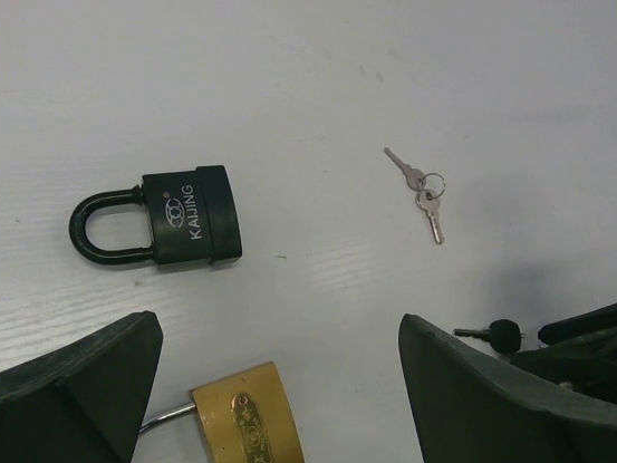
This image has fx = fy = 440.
[request] With the camera's rightward direction counted as positive, is the sideways correction the gripper needs to line up with the black padlock negative or positive? Format: JSON
[reply] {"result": "negative"}
[request] If the picture were rotated 90 degrees to the left, would the black padlock sit below or above the key located at (428, 203)? Format: JSON
[reply] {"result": "below"}
[request] Would telling the robot to swing its gripper rightward in the camera frame send it toward it or away from it, with respect to the key located at (428, 203)? Format: JSON
[reply] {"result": "toward it"}
